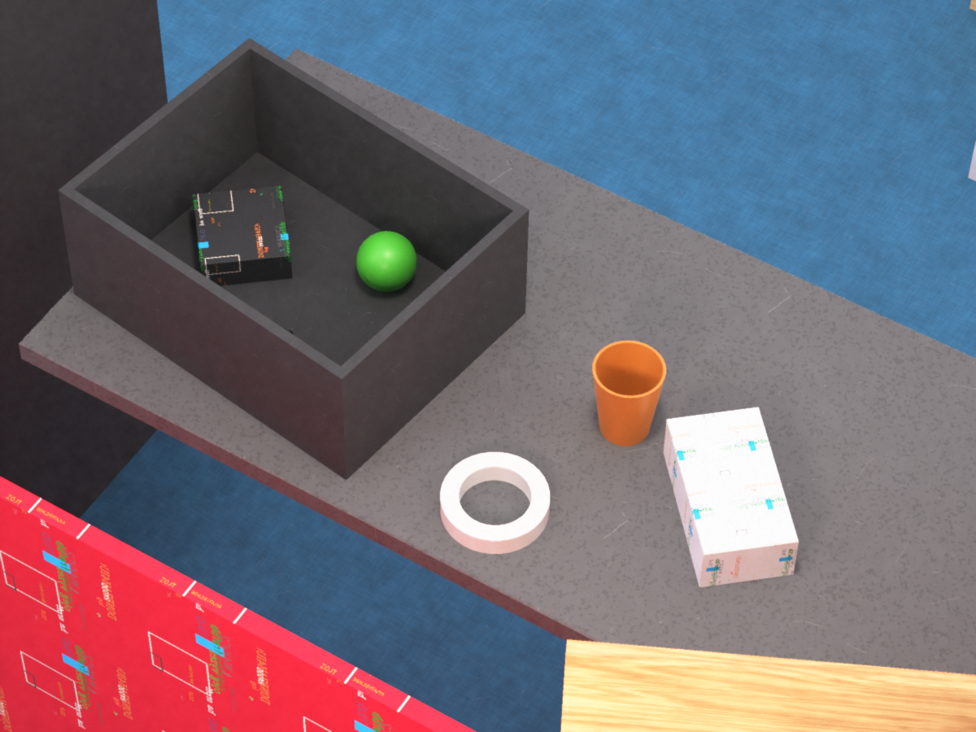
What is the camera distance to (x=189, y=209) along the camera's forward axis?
10.592 ft

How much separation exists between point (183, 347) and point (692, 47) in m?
1.692

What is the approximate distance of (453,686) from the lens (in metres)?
3.775

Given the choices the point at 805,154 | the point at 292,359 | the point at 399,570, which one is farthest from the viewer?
the point at 805,154

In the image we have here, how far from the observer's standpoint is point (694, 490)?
2918 mm

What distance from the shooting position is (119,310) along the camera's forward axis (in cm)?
310.0

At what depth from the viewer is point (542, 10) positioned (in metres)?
4.585

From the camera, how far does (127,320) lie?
10.179 feet

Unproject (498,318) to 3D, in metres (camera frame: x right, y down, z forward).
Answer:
(0.011, -0.052, 3.091)

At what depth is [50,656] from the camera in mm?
2970

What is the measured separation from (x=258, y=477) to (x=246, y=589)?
872mm

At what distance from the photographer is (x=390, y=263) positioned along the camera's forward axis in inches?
122.30

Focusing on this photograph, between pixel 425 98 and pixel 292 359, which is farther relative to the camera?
pixel 425 98

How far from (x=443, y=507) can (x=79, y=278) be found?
1.640ft

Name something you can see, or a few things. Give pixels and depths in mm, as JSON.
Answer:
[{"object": "cup", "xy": [627, 389], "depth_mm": 3039}]

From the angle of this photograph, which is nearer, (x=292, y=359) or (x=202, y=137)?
(x=292, y=359)

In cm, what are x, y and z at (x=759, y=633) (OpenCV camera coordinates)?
(27.4, 27.1, 287.9)

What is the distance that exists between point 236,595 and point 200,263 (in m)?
0.850
